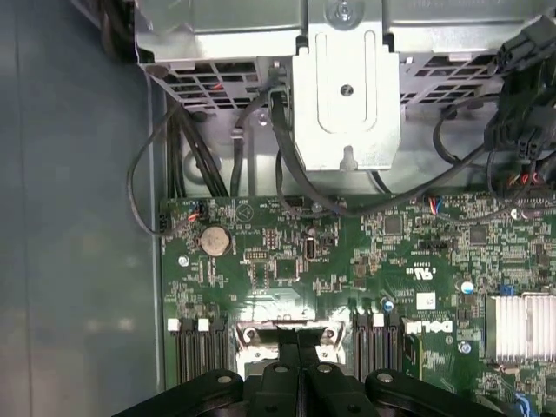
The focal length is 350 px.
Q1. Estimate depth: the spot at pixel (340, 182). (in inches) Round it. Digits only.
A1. 10

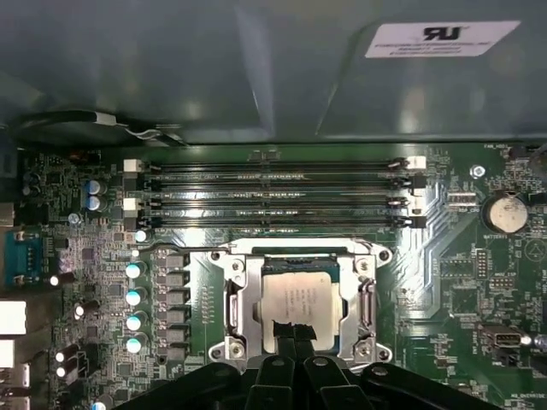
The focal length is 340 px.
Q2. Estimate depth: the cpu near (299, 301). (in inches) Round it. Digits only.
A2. 7

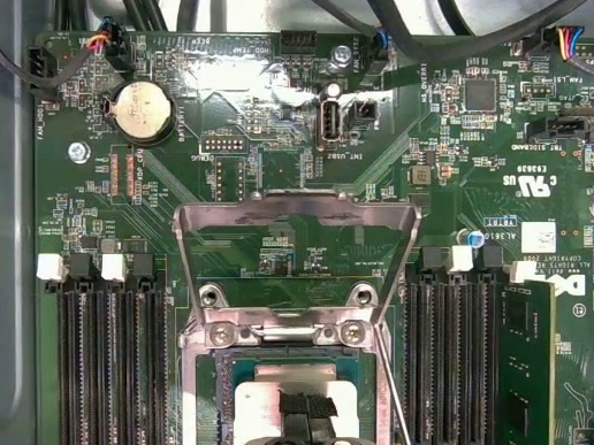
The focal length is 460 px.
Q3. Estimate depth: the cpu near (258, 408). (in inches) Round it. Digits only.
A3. 6

